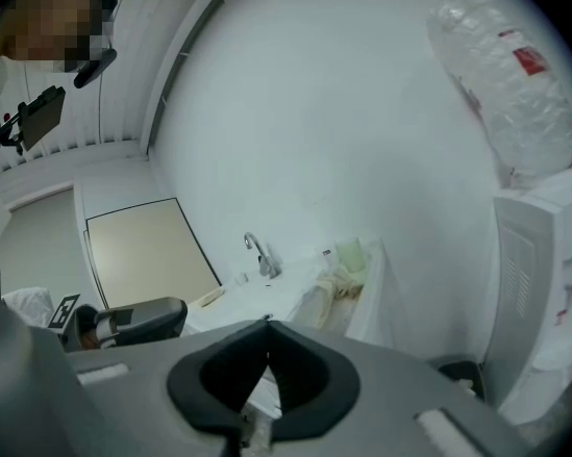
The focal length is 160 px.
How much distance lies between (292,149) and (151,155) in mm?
2028

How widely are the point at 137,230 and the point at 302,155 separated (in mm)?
1430

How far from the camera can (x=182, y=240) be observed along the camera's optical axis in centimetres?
123.8

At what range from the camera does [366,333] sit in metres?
0.189

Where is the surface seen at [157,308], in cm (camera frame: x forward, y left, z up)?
(11.6, 12.7, -7.9)

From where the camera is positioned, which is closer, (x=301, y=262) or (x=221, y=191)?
(x=301, y=262)

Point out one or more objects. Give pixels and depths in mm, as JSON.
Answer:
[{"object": "counter", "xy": [248, 296], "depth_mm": 727}]

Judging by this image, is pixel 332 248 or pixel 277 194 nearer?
pixel 332 248

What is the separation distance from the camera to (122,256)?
0.858 metres

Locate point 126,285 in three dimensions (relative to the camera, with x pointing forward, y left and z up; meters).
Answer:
(0.799, 1.196, -0.416)

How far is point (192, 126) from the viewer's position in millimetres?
934

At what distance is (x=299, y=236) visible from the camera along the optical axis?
674 mm

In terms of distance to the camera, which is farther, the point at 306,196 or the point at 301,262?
the point at 301,262

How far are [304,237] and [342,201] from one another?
0.215 m

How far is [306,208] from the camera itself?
2.043 ft

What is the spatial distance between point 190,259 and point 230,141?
1.022 meters

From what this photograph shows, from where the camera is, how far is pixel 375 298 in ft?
0.885

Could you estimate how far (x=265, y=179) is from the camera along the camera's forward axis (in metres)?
0.700
